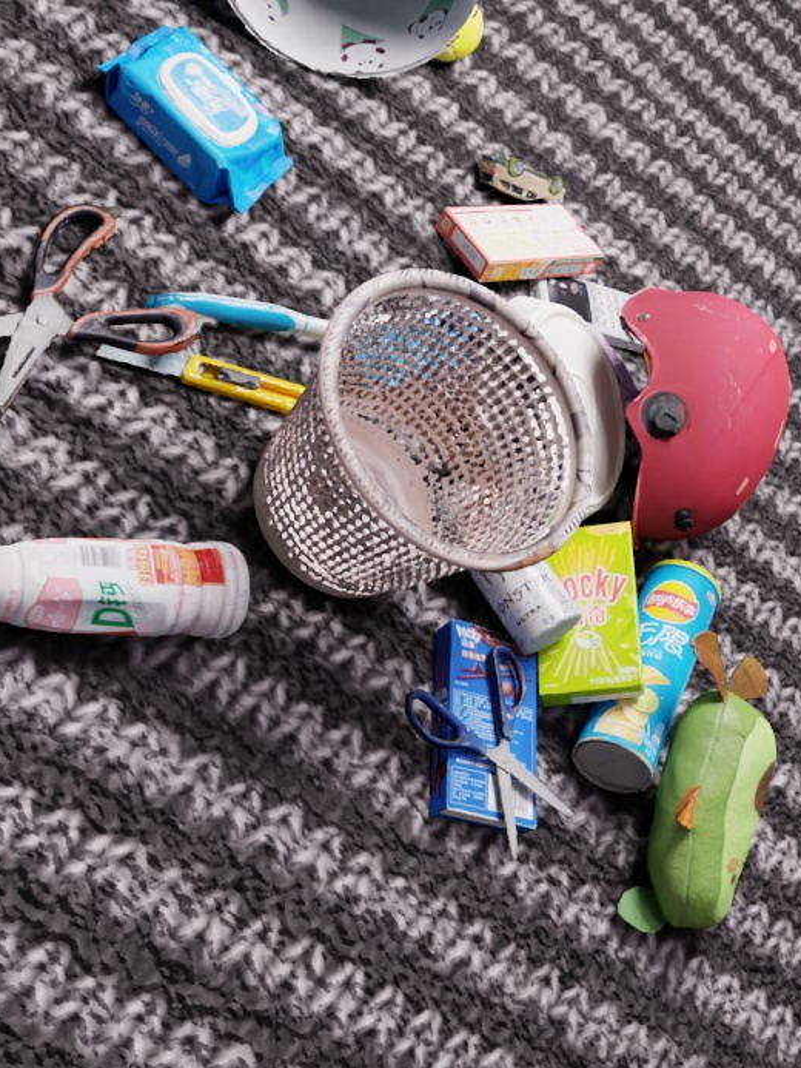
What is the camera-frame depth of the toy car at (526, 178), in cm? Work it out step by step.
Opposite edges: (477, 159), (561, 201)
Real size parallel to the image plane ≈ 9.2 cm
Apparent size = √((561 − 477)² + (201 − 159)²) = 94 px
Focal length ≈ 1410 px
Distance = focal length × real size / apparent size = 1410 × 9.2 / 94 = 138.0 cm
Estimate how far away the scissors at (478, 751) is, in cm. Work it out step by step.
Opposite edges: (453, 621), (516, 857)
Real size parallel to the image plane ≈ 18.8 cm
Apparent size = √((516 − 453)² + (857 − 621)²) = 244 px
Distance = focal length × real size / apparent size = 1410 × 18.8 / 244 = 108.6 cm
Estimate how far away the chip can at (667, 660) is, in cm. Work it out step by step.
Opposite edges: (688, 560), (605, 790)
Real size parallel to the image plane ≈ 21.0 cm
Apparent size = √((688 − 605)² + (790 − 560)²) = 245 px
Distance = focal length × real size / apparent size = 1410 × 21.0 / 245 = 120.9 cm
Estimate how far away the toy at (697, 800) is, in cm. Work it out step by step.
Opposite edges: (750, 656), (672, 928)
Real size parallel to the image plane ≈ 23.2 cm
Apparent size = √((750 − 672)² + (928 − 656)²) = 283 px
Distance = focal length × real size / apparent size = 1410 × 23.2 / 283 = 115.6 cm
